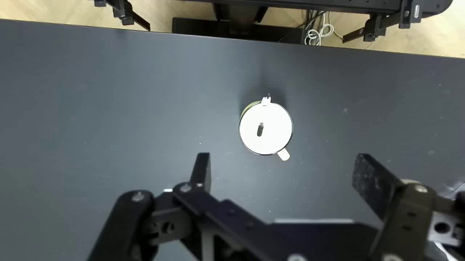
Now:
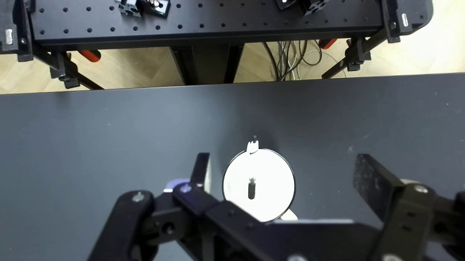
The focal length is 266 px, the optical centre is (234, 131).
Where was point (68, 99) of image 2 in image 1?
[125, 38]
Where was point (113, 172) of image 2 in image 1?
[157, 100]
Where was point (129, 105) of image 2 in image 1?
[173, 49]
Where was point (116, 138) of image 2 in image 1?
[161, 75]
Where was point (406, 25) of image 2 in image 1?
[416, 16]
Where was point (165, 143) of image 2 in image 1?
[199, 84]
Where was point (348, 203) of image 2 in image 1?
[333, 151]
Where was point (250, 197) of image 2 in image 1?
[258, 134]
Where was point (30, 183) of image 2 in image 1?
[97, 100]
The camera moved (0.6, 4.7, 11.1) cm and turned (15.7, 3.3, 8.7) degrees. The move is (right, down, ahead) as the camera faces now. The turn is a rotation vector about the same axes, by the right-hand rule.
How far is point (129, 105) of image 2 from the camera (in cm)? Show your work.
In image 1: (173, 49)
Lens distortion: small
With the camera's turn undone = (173, 49) rotated by (-15.7, -3.3, -8.7) degrees = (153, 134)
Shift in y = 134 - 105 = 29 px
Pixels from centre = 134 - 131 = 3 px
Depth = (focal length · move down - pixels from centre · move ahead) / shift = (266 · 4.7 - 3 · 11.1) / 29 = (1250.2 - 33.3) / 29 = 1216.9 / 29 = 42.0 cm
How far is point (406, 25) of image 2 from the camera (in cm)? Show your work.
In image 1: (416, 16)
Lens distortion: small
With the camera's turn undone = (416, 16) rotated by (-15.7, -3.3, -8.7) degrees = (369, 76)
Shift in y = 76 - 25 = 51 px
Pixels from centre = 76 - 131 = -55 px
Depth = (focal length · move down - pixels from centre · move ahead) / shift = (266 · 4.7 - (-55) · 11.1) / 51 = (1250.2 - (-610.5)) / 51 = 1860.7 / 51 = 36.5 cm
